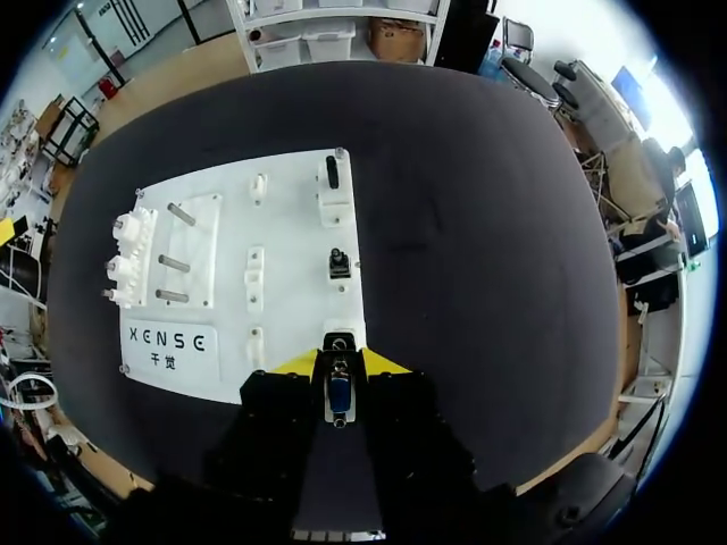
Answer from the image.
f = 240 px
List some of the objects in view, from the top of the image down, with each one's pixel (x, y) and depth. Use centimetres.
white plastic part: [258, 185]; 21.2 cm
white plastic part: [336, 209]; 20.4 cm
metal peg: [165, 260]; 16.0 cm
white plastic part: [244, 276]; 20.5 cm
metal peg: [168, 295]; 16.3 cm

